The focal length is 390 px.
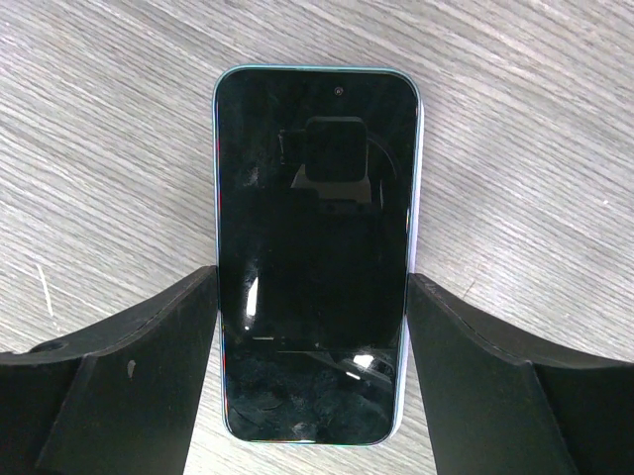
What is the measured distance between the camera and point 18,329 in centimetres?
17.9

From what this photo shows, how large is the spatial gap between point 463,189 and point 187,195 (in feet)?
0.371

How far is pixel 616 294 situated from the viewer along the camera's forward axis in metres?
0.160

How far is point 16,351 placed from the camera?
18.2 centimetres

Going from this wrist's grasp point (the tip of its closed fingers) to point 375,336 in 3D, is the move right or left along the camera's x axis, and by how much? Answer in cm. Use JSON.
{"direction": "right", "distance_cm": 2.6}

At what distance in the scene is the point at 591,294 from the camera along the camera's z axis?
0.160m

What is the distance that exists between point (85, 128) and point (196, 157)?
0.048 meters

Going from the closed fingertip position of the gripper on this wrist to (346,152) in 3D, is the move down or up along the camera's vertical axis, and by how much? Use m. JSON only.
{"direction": "up", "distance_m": 0.048}

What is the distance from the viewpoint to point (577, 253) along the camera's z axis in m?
0.157

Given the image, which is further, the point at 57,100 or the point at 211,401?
the point at 211,401

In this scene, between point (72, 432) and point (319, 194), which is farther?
point (319, 194)

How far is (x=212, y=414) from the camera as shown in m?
0.182

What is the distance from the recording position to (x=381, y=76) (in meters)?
0.134

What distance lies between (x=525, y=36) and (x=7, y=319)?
0.252m

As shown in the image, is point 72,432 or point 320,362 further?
point 320,362

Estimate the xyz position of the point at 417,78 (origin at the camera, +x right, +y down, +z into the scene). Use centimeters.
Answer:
(3.8, -6.1, 14.8)

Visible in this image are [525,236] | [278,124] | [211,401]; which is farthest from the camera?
[211,401]

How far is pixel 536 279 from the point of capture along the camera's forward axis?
16.1 centimetres

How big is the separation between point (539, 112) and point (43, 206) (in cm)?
20.9

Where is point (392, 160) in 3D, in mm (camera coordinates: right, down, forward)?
(27, -28, 141)

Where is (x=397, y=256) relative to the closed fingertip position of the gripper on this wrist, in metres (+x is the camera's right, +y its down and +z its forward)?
(0.033, -0.010, 0.000)

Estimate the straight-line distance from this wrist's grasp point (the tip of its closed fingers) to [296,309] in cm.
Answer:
1.3

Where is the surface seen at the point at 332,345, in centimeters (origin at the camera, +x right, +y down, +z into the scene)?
(0.6, 4.4, 15.7)

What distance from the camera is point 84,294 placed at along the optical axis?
174 millimetres

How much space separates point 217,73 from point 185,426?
126mm

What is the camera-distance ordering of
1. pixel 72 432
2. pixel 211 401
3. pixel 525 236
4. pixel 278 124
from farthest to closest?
pixel 211 401, pixel 525 236, pixel 278 124, pixel 72 432
